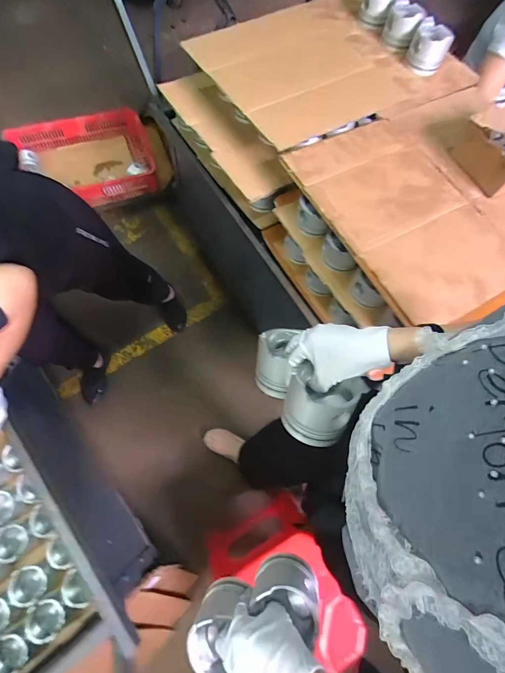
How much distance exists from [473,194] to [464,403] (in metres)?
0.679

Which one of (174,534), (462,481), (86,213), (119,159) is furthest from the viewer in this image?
(119,159)

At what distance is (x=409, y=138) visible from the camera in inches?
30.67

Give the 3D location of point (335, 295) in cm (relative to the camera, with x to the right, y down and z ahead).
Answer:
(18.5, -9.3, 75.6)

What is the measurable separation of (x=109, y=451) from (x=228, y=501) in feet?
1.616

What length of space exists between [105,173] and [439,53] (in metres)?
1.379

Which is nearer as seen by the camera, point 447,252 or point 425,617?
point 425,617

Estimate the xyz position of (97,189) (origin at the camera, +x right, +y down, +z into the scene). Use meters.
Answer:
(-0.696, -0.658, 1.468)

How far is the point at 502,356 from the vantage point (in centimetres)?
24.4

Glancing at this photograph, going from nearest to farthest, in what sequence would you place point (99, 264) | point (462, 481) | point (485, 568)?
point (485, 568)
point (462, 481)
point (99, 264)

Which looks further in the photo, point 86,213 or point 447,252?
point 86,213

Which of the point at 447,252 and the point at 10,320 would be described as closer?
the point at 10,320

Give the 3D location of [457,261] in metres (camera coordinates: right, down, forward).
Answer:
(0.412, -0.153, 0.684)

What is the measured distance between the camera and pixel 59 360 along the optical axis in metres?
1.326

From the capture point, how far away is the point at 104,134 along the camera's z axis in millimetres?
1569

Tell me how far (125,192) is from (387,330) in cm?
149.3

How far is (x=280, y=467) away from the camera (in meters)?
1.025

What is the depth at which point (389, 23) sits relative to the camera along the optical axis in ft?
2.892

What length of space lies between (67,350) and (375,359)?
1.283m

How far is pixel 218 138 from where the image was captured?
2.822 ft

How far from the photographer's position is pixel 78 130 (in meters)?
1.522

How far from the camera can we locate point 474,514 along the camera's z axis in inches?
8.65

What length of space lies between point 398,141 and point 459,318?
0.446m
